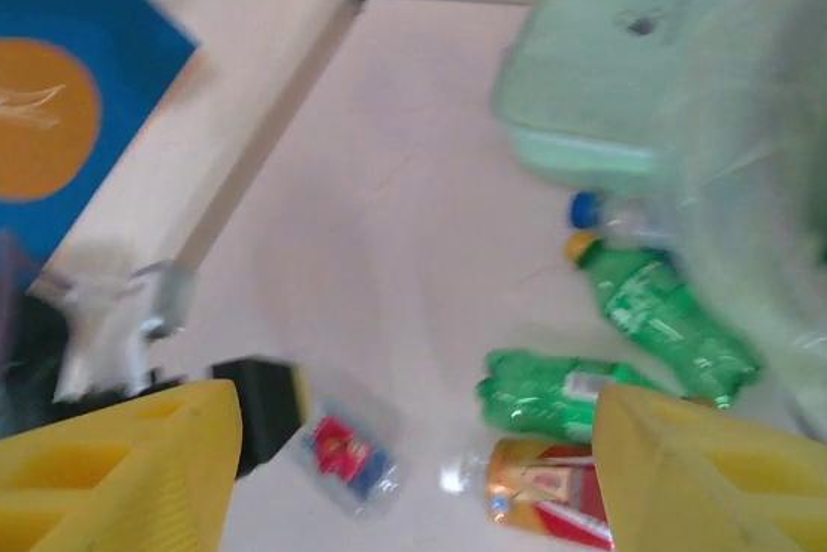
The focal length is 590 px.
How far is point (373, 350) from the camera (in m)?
0.555
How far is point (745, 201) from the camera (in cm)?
19.4
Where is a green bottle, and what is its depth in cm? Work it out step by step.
Pixel: (643, 296)
Endpoints: (580, 232), (738, 390)
Size in the image = sqrt((738 - 580)^2 + (390 - 232)^2) = 223 px
Physical size ≈ 15.4 cm
Depth = focal length * physical size / size in the image = 590 * 15.4 / 223 = 40.7 cm
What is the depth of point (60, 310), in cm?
27.0
